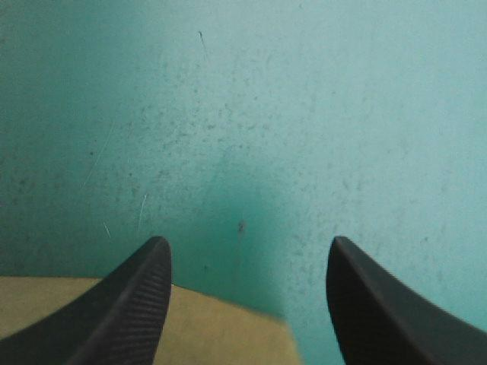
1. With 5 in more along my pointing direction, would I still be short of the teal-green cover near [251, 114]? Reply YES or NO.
YES.
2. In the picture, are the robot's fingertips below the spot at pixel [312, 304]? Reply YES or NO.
NO.
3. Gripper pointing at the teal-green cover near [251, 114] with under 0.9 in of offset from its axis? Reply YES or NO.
YES.
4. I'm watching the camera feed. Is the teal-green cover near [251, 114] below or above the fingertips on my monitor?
Above.
